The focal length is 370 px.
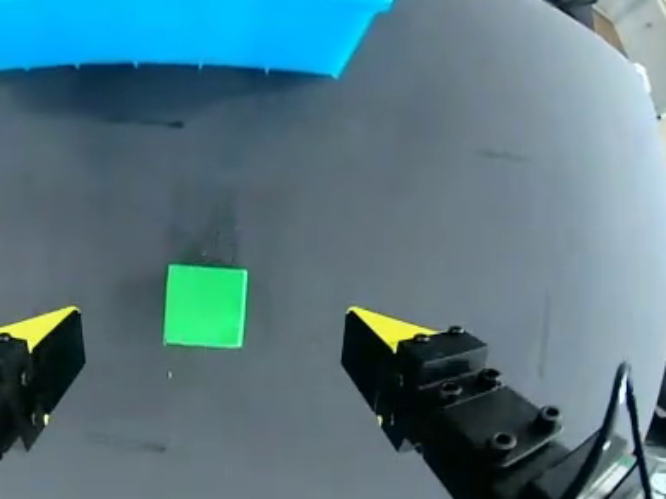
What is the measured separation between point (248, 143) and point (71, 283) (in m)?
0.106

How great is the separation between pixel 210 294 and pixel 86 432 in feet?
0.329

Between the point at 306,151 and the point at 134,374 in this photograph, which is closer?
the point at 134,374

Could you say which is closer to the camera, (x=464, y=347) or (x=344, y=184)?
(x=464, y=347)

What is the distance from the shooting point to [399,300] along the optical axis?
176mm

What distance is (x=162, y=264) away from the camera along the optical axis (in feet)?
0.475

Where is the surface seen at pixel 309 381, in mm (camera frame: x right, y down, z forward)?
(-8, 61, 161)

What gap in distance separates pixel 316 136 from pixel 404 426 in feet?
0.442

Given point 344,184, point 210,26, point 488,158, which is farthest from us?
point 488,158

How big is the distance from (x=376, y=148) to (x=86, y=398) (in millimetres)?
186

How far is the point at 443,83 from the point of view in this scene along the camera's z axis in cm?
19.8

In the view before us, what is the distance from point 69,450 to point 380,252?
182 millimetres

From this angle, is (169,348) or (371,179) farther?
(371,179)

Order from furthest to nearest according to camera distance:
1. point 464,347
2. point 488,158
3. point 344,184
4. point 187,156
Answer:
1. point 488,158
2. point 344,184
3. point 187,156
4. point 464,347

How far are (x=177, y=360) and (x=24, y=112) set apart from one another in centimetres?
14.9

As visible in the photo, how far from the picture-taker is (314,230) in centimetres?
16.6

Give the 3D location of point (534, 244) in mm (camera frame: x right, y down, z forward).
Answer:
(131, 3, 208)

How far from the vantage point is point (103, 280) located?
5.36 inches

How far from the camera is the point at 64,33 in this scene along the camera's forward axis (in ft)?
0.344

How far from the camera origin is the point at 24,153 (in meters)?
0.125

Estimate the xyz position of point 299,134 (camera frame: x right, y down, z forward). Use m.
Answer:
(-0.015, -0.055, 0.168)

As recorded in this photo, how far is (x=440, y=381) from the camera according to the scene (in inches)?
3.14

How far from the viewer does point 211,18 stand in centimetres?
11.8
